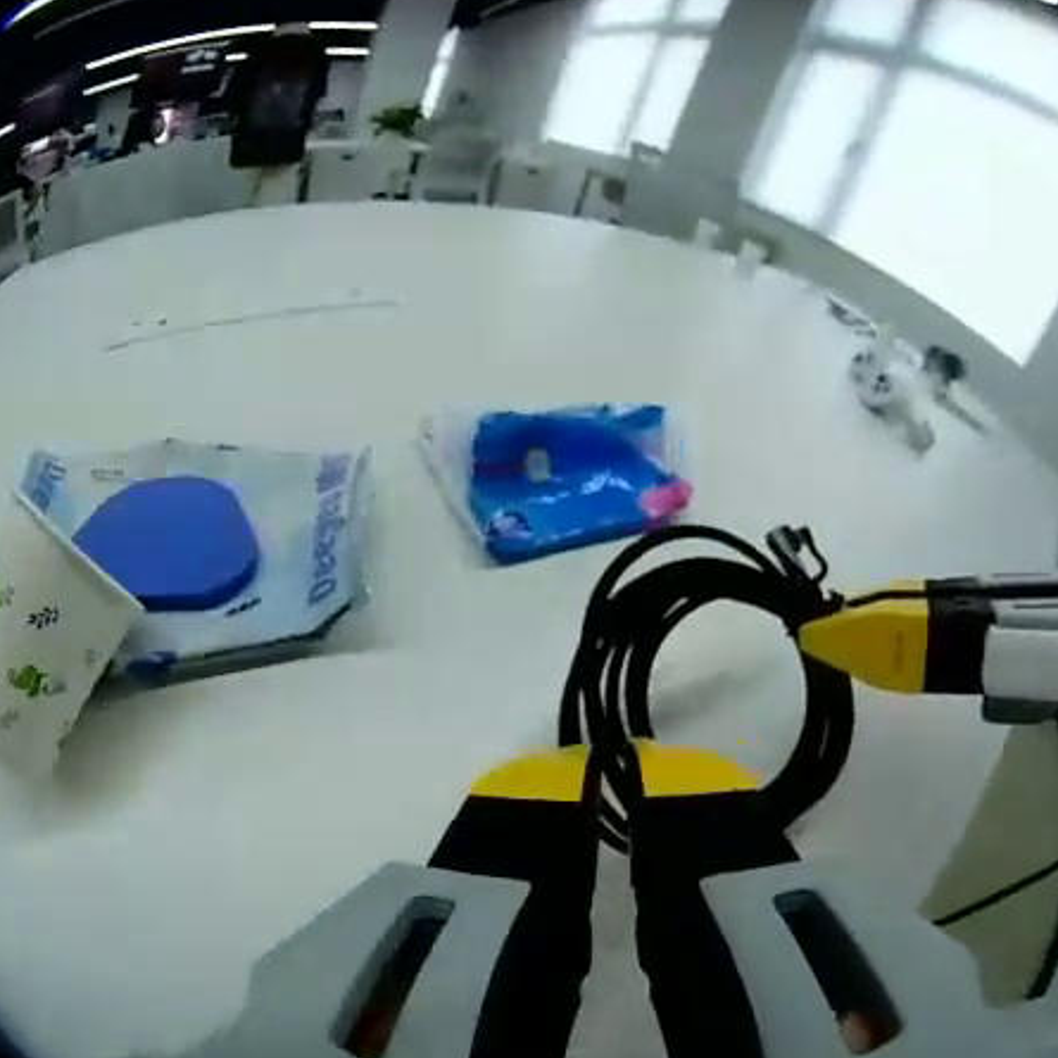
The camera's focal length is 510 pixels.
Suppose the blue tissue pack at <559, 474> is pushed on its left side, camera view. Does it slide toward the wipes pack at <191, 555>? No.
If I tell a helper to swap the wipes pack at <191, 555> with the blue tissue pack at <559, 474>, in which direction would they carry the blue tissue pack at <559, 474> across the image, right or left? Left.
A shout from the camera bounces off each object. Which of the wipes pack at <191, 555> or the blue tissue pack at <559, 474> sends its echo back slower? The blue tissue pack.
